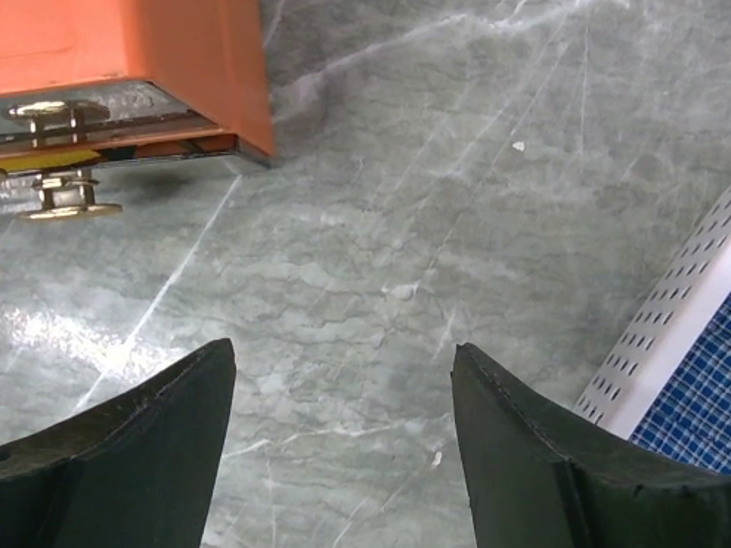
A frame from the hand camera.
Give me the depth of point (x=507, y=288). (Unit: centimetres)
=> 27.3
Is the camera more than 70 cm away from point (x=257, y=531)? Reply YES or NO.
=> NO
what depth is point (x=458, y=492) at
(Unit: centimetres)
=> 28.2
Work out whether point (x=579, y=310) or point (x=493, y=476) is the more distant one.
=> point (x=579, y=310)
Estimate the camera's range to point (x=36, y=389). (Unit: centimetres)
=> 28.6
